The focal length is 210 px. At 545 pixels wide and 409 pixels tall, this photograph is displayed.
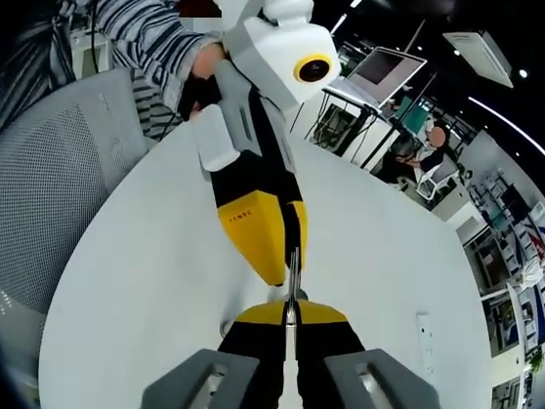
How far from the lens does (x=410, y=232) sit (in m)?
0.478

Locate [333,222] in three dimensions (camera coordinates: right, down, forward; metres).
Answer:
(0.113, 0.032, 0.371)

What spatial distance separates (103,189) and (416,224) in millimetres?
767

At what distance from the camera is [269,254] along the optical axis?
4.10 inches

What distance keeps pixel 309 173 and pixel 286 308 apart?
1.238ft

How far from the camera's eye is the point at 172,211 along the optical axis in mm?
256

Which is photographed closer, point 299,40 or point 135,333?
point 299,40

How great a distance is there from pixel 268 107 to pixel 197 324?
0.215 m

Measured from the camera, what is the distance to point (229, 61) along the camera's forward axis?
0.109 metres

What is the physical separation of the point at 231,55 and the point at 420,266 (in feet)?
1.798

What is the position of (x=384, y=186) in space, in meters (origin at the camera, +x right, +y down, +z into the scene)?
(0.353, -0.058, 0.586)

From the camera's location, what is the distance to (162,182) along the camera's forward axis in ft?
0.916

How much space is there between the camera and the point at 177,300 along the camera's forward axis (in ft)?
0.614

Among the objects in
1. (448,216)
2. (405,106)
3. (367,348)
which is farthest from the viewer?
(448,216)

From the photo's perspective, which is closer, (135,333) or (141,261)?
(135,333)

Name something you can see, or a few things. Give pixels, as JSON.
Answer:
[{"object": "thin cotter pin", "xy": [293, 281]}]

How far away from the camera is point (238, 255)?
0.836ft

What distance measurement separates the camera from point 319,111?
6.132 ft
